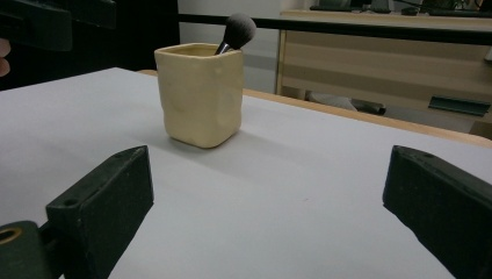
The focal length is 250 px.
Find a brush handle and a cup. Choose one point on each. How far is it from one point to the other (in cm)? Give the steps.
Brush handle: at (224, 47), depth ≈ 30.0 cm
Cup: at (199, 76), depth ≈ 26.0 cm
Difference across the image ≈ 5.0 cm
Depth difference = 30.0 - 26.0 = 4.0 cm
Total distance = √(difference across the image² + depth difference²) = √(5.0² + 4.0²) = 6.4 cm
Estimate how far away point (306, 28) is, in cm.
106.8
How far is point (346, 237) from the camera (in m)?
0.199
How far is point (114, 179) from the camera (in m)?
0.070
